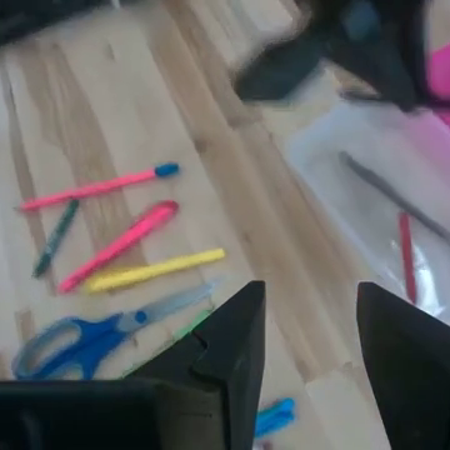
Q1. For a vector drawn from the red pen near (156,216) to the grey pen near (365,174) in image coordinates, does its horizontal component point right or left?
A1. right

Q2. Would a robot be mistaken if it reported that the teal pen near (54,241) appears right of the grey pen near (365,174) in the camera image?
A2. yes

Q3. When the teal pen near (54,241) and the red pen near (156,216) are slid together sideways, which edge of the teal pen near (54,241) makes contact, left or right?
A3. right

